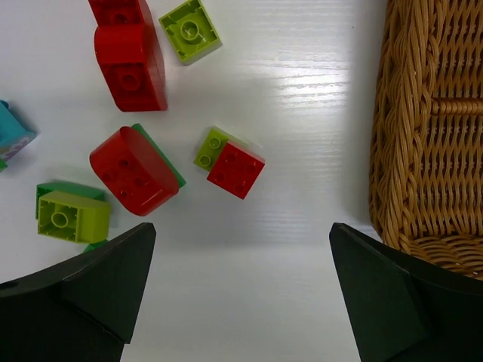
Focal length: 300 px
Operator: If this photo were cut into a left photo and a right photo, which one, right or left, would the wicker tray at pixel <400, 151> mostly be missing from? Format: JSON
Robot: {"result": "left"}
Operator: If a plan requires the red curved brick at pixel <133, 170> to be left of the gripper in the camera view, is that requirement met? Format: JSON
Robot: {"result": "yes"}
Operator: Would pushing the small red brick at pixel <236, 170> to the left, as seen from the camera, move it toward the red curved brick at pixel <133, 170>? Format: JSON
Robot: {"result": "yes"}
